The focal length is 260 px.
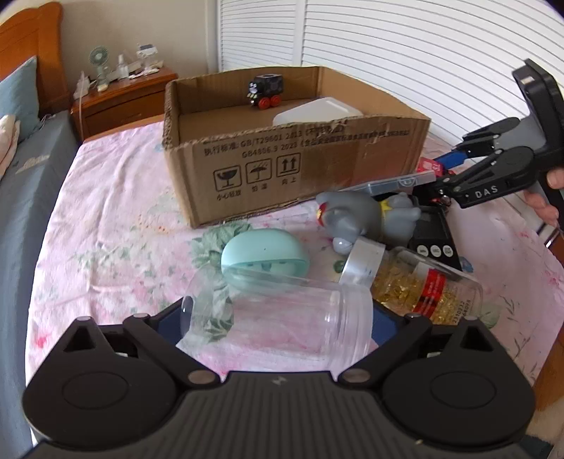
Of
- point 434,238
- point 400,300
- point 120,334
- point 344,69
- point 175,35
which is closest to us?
point 120,334

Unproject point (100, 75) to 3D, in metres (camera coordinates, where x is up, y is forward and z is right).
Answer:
(0.732, 0.818, -0.812)

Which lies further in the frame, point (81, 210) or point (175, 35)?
point (175, 35)

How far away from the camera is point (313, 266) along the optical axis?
0.19 m

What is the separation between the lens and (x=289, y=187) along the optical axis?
216 millimetres

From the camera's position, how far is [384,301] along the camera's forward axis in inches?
5.86

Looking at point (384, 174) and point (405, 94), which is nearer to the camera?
point (384, 174)

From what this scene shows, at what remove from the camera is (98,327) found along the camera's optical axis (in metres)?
0.07

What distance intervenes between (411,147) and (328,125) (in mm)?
109

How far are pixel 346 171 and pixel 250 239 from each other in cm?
11.1

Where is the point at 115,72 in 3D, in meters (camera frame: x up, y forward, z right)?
(0.766, 0.875, -0.765)

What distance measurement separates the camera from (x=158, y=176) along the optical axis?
0.865 feet

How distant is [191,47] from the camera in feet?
3.68

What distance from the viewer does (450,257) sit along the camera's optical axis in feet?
0.60

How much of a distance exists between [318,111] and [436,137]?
1.267ft

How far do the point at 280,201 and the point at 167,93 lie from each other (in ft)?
0.65

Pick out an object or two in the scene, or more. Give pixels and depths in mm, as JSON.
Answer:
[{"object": "pink floral bedsheet", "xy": [116, 212], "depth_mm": 224}]

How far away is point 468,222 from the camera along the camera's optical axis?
23.0 centimetres
